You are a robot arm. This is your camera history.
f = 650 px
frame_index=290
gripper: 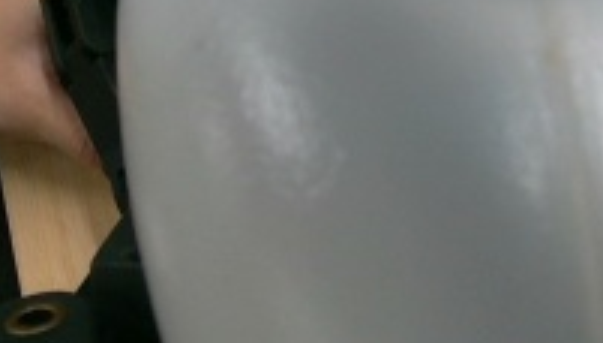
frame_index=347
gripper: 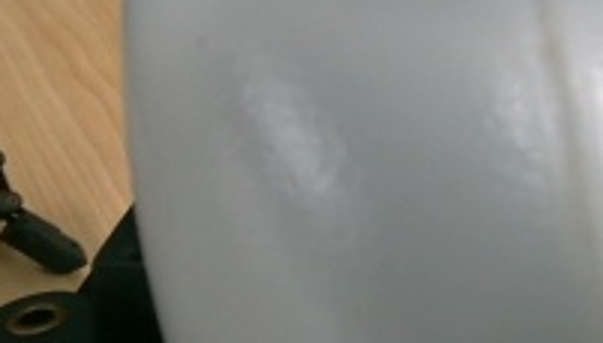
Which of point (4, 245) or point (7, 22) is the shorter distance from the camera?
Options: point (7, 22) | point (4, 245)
point (4, 245)
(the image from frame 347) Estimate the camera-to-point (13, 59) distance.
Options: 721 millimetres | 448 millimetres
448 millimetres
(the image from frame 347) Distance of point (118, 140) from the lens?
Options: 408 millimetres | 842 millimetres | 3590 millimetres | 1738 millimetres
408 millimetres
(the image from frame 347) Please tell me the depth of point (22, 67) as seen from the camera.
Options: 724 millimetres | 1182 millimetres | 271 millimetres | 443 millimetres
443 millimetres
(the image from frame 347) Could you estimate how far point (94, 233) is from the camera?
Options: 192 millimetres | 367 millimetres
367 millimetres
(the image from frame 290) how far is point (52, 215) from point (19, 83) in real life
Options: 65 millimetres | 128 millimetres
65 millimetres
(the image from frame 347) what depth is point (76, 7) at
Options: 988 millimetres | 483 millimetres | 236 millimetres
483 millimetres
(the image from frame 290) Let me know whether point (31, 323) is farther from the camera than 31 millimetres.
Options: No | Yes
Yes
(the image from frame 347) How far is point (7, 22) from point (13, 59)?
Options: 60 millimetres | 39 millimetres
39 millimetres
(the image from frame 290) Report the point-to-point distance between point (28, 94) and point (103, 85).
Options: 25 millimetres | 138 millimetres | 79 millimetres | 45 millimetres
45 millimetres
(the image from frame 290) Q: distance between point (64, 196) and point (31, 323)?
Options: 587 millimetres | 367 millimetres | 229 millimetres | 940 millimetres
229 millimetres
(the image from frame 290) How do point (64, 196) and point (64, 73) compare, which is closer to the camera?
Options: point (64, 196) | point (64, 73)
point (64, 73)
